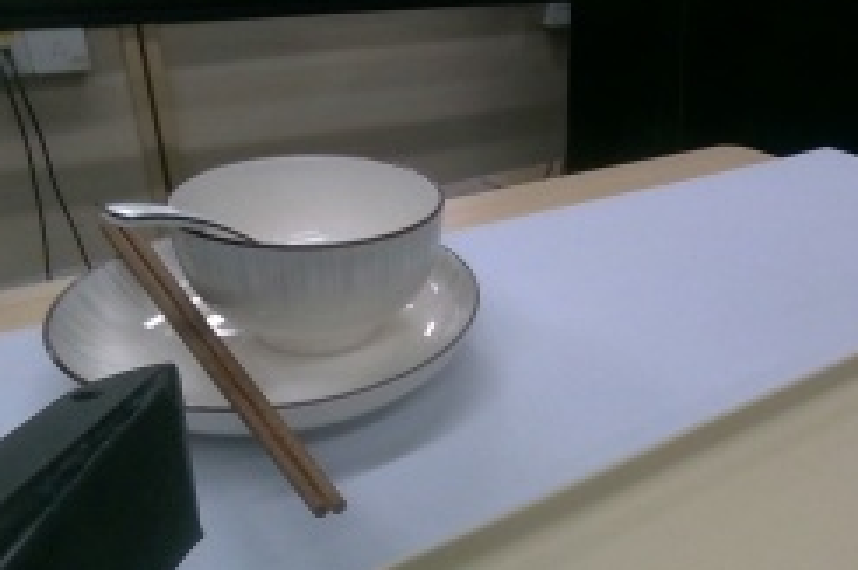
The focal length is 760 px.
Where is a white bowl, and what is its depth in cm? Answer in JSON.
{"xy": [341, 215], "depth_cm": 36.9}
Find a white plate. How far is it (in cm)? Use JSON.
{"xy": [106, 333], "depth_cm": 33.0}
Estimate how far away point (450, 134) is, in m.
1.669
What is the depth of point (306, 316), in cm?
29.4
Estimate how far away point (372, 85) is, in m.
1.515
